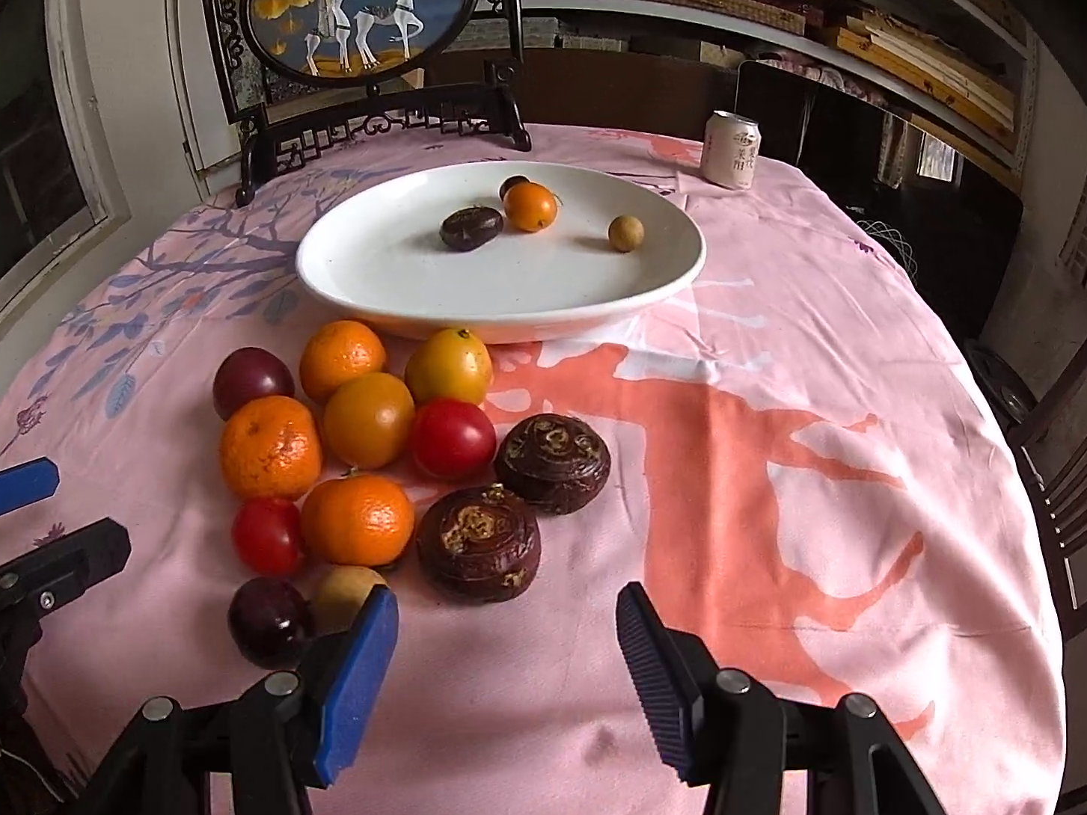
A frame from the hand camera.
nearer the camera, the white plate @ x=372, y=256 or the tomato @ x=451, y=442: The tomato
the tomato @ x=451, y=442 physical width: 31 mm
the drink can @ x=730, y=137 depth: 358 mm
